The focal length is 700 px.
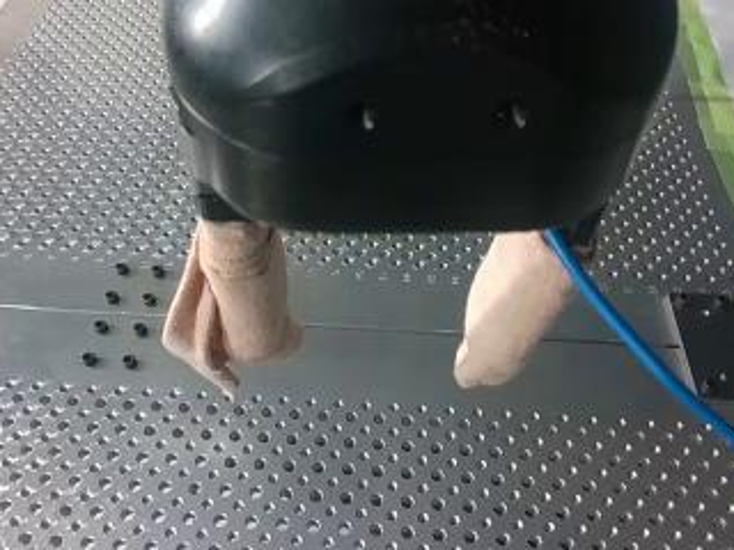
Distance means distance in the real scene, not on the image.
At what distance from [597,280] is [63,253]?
0.448 m

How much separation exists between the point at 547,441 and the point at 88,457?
314 mm

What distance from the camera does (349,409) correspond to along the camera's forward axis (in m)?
0.495

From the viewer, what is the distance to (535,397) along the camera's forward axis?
1.667 feet

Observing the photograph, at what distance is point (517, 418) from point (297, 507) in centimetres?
16.7

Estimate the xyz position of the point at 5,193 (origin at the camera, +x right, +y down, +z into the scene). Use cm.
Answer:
(-32.9, -7.4, 62.9)

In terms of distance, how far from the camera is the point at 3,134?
2.245 ft

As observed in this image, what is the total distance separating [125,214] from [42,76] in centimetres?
24.6

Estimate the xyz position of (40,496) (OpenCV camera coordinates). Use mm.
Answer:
(-213, 144, 444)

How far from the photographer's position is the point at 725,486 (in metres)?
0.469

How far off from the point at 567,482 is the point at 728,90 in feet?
1.693

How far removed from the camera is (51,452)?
18.40 inches

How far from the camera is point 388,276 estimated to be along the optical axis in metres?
0.579

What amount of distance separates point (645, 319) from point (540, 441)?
147 millimetres

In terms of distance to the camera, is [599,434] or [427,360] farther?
[427,360]

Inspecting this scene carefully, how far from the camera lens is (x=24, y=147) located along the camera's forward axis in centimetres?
67.1

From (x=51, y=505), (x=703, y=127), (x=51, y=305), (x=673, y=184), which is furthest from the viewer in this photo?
(x=703, y=127)

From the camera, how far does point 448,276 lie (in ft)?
1.908

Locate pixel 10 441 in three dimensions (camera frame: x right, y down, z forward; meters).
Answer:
(-0.245, 0.114, 0.470)

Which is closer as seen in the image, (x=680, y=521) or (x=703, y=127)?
(x=680, y=521)

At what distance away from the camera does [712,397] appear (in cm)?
51.1

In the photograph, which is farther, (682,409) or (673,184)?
(673,184)

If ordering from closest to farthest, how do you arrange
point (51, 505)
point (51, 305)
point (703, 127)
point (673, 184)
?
point (51, 505) → point (51, 305) → point (673, 184) → point (703, 127)
